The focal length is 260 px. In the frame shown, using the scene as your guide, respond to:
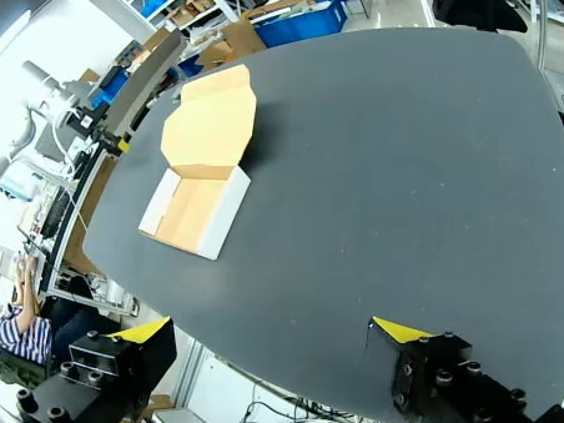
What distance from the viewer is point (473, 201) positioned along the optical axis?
241 mm

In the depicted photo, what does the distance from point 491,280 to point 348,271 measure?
0.16 meters

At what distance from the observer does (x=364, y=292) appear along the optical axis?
0.26 metres

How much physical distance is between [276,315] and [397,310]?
5.52 inches

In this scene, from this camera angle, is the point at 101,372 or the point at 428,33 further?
the point at 428,33

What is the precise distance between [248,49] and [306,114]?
2.21m

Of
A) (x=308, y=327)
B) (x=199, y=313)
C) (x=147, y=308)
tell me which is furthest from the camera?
(x=147, y=308)

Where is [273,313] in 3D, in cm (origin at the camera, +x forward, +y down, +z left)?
(29.7, 12.2, 0.9)

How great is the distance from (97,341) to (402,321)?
25.4cm

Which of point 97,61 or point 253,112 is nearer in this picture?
point 253,112

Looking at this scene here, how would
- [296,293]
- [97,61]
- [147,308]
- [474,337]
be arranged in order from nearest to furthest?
[474,337]
[296,293]
[147,308]
[97,61]

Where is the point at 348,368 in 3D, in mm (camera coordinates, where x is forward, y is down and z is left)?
(228, 159, -70)

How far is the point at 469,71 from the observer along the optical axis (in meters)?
0.31

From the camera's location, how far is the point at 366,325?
243mm

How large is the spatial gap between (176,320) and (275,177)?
0.27 m

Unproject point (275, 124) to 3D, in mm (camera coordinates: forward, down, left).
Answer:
(456, -158, 12)

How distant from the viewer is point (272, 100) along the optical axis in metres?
0.50

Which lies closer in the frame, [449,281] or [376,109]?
[449,281]

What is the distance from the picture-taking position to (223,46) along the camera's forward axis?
6.483 feet

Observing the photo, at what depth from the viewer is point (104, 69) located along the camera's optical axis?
2539 mm

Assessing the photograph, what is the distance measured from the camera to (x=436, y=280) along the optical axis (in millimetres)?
229

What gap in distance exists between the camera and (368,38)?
46.7 cm

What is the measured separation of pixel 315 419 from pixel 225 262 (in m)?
0.80
